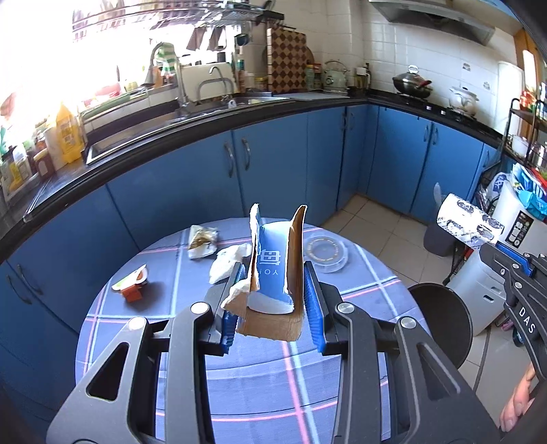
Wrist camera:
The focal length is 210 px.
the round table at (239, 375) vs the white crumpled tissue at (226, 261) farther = white crumpled tissue
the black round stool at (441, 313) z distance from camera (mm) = 346
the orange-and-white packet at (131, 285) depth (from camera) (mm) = 275
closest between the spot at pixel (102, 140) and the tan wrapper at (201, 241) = tan wrapper at (201, 241)
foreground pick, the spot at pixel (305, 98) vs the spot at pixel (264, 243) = spot at pixel (264, 243)
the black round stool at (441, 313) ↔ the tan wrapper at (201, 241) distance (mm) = 566
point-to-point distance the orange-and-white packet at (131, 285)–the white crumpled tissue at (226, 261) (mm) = 170
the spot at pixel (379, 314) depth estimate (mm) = 263
